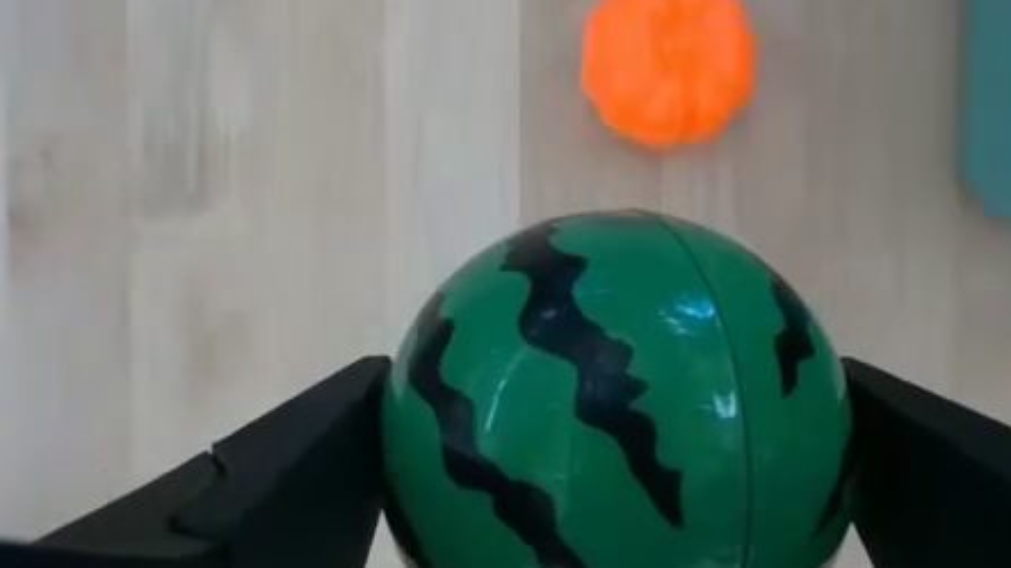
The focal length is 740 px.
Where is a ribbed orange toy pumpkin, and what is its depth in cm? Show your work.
Position in the image: (669, 37)
Edge pixels: (583, 58), (751, 58)
Span in pixels = 751 − 583 = 168 px
Actual span ≈ 4.8 cm
Distance from the camera = focal length × actual span ÷ span in pixels = 740 × 4.8 ÷ 168 = 21.1 cm
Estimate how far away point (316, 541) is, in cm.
7.7
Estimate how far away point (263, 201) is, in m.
0.258
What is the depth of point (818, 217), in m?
0.241
